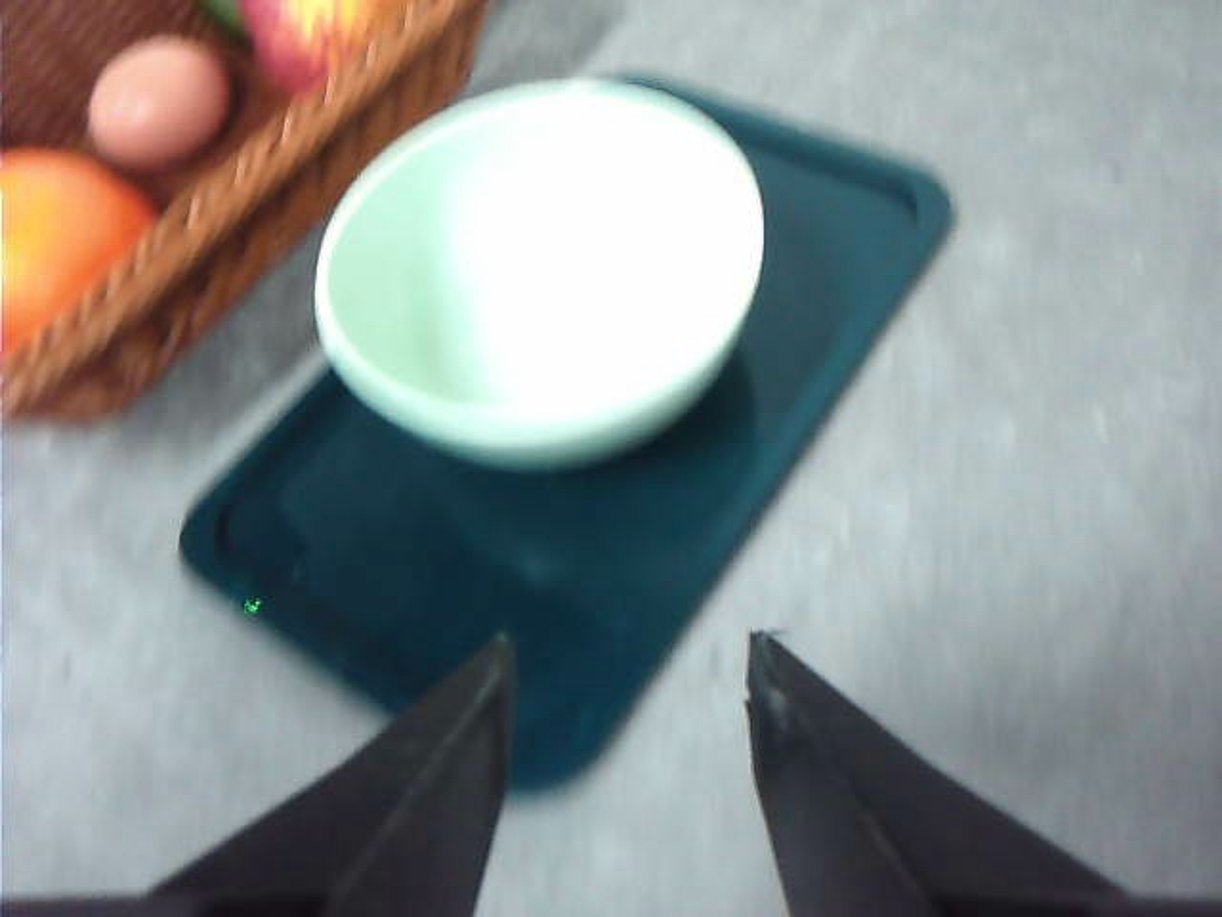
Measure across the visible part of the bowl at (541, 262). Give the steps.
Actual size ≈ 12.9 cm
Edge pixels: (317, 275), (757, 275)
Size in pixels = 757 - 317 = 440 px
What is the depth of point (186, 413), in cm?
32.2
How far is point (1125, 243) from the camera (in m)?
0.306
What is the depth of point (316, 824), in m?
0.077
